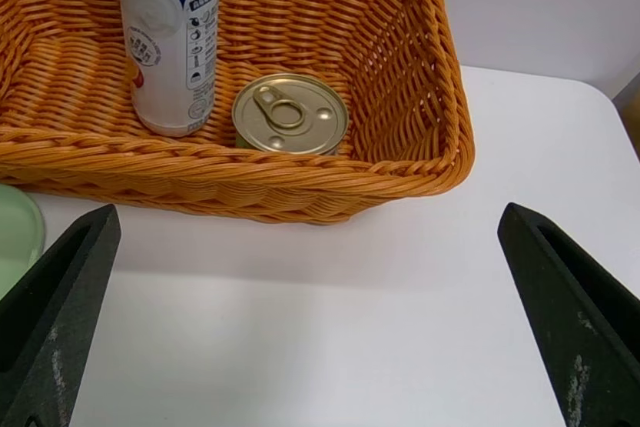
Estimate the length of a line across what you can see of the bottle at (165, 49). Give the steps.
True size ≈ 4.8 cm
Opposite edges: (126, 49), (216, 49)
Size in the image = 216 - 126 = 90 px
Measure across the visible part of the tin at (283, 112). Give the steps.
True size ≈ 6.8 cm
Opposite edges: (232, 108), (348, 119)
Size in the image = sqrt((348 - 232)^2 + (119 - 108)^2) = 117 px
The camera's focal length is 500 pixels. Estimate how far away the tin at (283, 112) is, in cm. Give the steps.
Depth = focal length * true size / size in the image = 500 * 6.8 / 117 = 29.1 cm
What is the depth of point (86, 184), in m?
0.284
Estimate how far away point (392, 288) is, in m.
0.305
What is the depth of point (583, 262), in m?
0.097
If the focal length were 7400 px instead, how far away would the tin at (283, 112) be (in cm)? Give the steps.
Depth = focal length * true size / size in the image = 7400 * 6.8 / 117 = 430.1 cm
